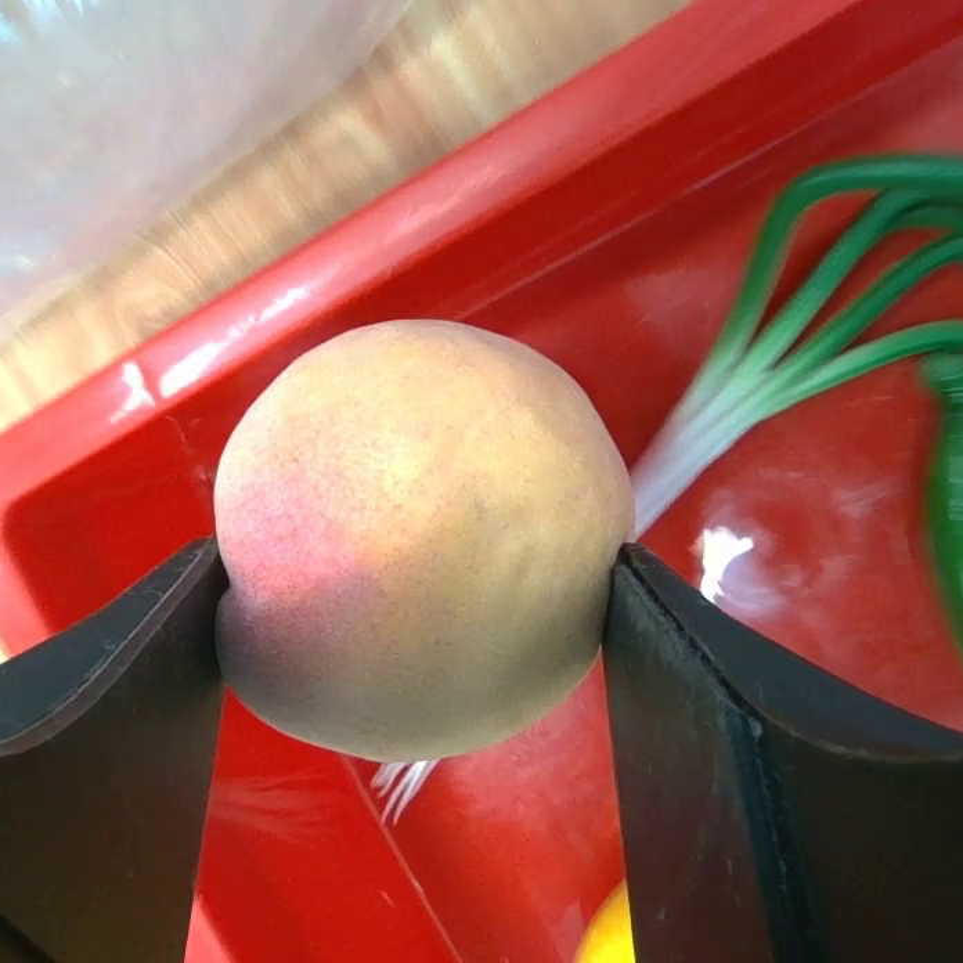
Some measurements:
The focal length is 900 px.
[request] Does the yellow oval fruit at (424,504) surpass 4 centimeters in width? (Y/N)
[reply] Y
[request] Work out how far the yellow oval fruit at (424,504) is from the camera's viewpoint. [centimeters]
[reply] Its depth is about 11.8 centimeters.
